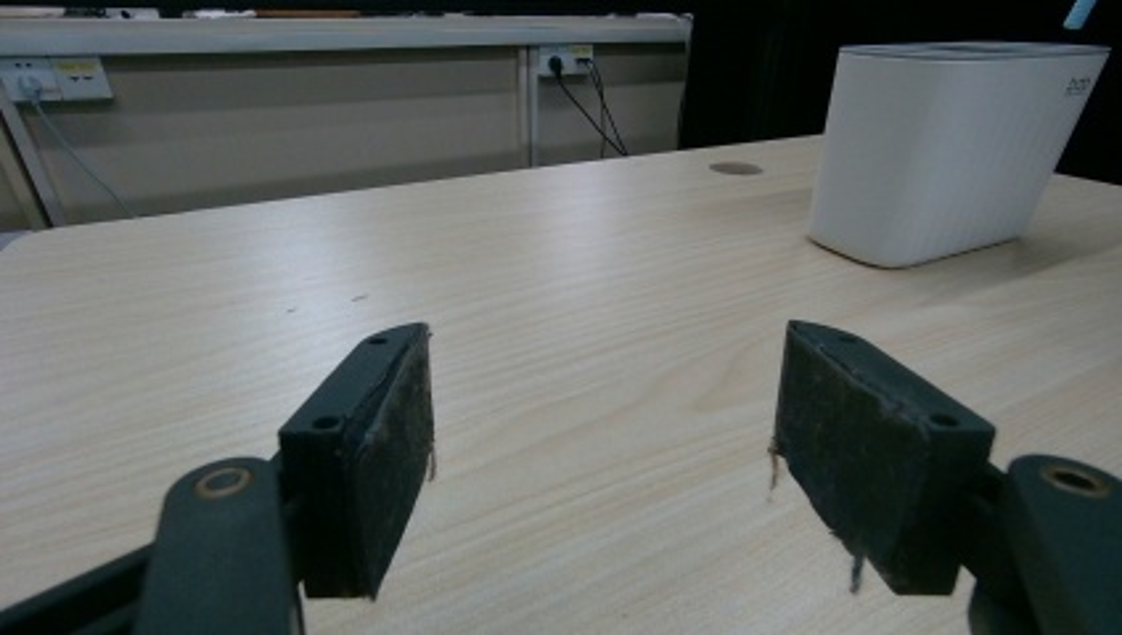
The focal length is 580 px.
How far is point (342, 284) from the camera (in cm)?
30.1
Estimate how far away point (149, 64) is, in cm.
117.4
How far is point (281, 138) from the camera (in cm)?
135.3
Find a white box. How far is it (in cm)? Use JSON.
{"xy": [951, 117], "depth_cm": 28.4}
